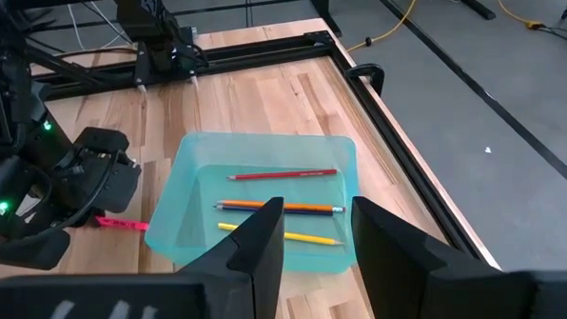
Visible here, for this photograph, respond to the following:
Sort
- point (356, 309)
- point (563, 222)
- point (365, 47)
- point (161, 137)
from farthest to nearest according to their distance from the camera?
point (365, 47) > point (563, 222) > point (161, 137) > point (356, 309)

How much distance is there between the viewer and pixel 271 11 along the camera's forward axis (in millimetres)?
2640

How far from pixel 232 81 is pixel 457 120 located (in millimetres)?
1607

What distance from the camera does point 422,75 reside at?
2.08 m

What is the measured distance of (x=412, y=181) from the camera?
0.48 meters

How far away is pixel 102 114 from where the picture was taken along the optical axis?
60.5cm

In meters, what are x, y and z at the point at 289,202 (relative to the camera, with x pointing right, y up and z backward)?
(0.010, -0.064, -0.464)

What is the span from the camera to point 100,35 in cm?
246.8

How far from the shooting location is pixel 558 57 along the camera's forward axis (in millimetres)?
2192

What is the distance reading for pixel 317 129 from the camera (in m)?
0.56

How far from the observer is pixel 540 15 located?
2585 millimetres

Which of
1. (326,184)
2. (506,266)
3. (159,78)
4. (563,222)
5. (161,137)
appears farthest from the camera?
(563,222)

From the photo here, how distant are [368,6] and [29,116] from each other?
3022 millimetres

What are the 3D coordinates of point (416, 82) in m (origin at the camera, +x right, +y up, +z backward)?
(0.889, 0.516, -2.033)

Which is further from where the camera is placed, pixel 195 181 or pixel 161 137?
pixel 161 137

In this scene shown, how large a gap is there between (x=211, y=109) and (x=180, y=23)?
229.4 cm

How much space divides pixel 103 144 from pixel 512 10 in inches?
136.71

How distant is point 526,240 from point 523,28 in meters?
2.08

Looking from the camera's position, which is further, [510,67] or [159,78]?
[510,67]

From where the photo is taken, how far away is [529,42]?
233.3 centimetres

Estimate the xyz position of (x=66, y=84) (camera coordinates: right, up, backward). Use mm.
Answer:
(-450, 156, -647)

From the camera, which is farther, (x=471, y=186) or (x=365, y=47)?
(x=365, y=47)

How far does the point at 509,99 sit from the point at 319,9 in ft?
5.30
